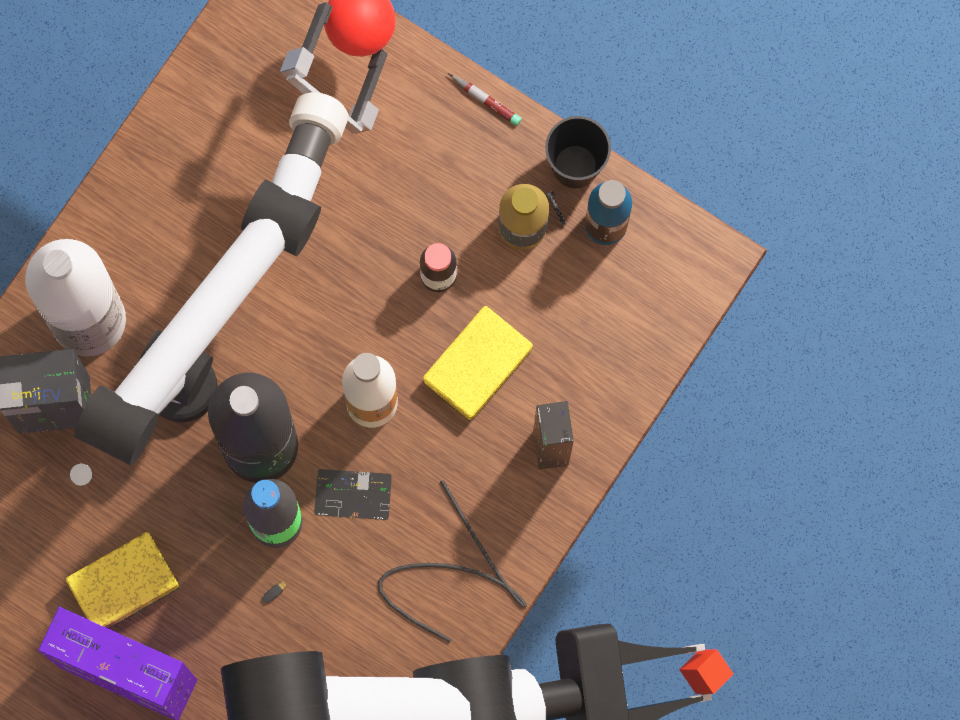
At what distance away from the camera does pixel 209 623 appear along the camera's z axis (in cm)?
387.1

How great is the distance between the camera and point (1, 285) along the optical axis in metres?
4.587

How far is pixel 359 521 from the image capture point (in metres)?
3.893

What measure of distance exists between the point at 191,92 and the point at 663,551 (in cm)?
98.3

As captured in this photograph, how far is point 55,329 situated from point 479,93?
58.2 cm

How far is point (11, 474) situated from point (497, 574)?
1.883 feet

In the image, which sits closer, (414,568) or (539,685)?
(539,685)

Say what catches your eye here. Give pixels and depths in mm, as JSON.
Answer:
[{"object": "bottle", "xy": [608, 212], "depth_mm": 3826}]

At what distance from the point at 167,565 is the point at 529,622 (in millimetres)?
791

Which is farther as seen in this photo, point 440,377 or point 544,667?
point 544,667

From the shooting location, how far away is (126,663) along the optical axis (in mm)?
3650

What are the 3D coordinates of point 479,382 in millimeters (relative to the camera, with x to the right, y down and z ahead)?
(-1, 26, 3893)

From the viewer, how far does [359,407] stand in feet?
12.431

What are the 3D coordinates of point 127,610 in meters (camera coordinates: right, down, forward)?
(-0.401, 0.285, 3.836)

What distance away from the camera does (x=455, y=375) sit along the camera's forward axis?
389.4 cm

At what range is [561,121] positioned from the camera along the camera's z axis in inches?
153.15

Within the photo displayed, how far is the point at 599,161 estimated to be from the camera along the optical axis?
3942mm
